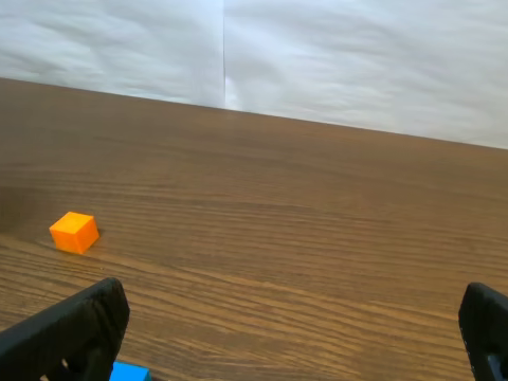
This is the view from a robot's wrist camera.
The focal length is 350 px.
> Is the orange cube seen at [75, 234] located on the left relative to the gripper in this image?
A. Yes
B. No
A.
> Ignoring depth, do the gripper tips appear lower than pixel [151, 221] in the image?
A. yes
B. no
A.
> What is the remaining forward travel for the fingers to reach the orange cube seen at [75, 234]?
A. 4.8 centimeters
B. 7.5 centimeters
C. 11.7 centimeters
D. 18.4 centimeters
D.
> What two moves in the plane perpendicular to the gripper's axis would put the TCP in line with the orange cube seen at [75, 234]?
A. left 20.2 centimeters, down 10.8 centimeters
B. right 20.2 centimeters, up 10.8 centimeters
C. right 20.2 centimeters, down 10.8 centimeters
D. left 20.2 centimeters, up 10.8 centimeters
A.
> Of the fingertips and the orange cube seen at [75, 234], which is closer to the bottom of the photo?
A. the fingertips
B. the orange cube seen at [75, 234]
A.
